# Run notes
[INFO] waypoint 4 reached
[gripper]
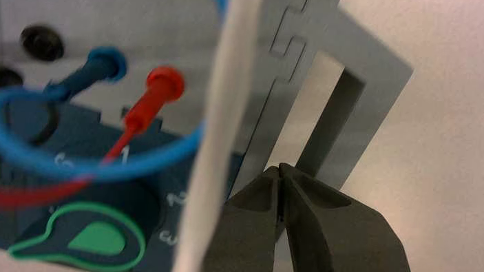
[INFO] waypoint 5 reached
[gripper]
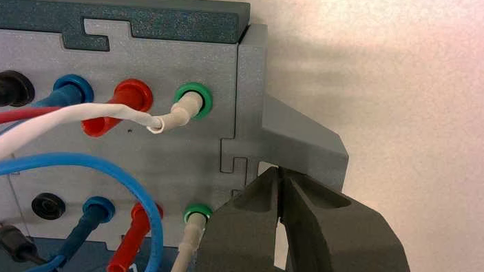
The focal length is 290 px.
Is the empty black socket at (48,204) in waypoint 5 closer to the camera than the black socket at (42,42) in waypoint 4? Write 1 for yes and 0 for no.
0
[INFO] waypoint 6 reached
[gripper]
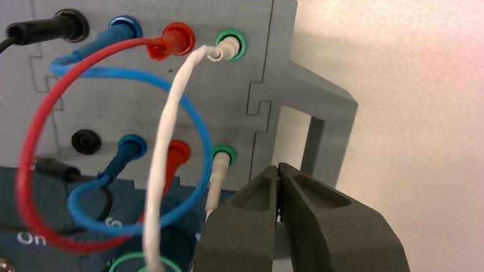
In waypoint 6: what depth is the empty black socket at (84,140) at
About 0.157 m.
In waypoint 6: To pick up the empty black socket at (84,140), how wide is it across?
About 0.015 m.
